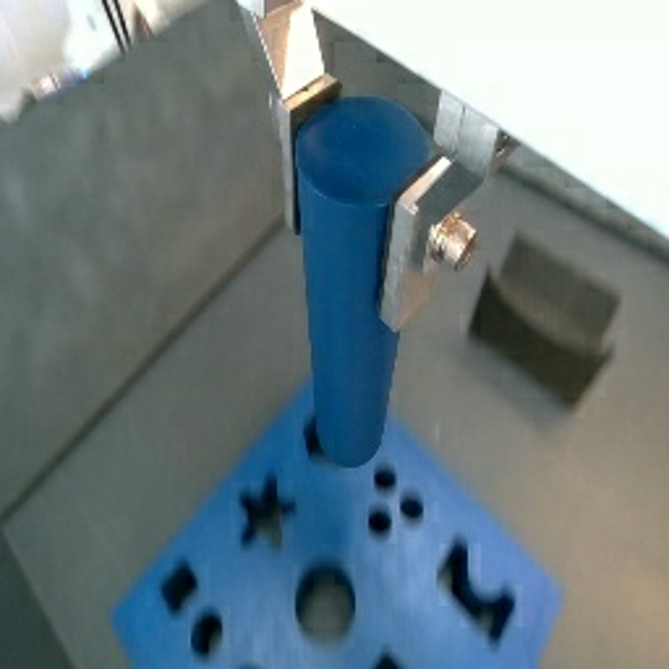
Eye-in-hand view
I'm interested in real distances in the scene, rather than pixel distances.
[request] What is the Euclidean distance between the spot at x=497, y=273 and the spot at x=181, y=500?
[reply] 39.9 centimetres
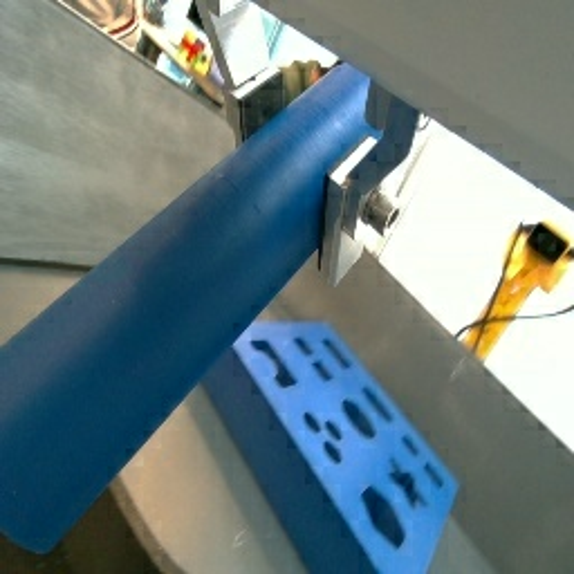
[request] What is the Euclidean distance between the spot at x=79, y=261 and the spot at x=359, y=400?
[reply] 32.5 centimetres
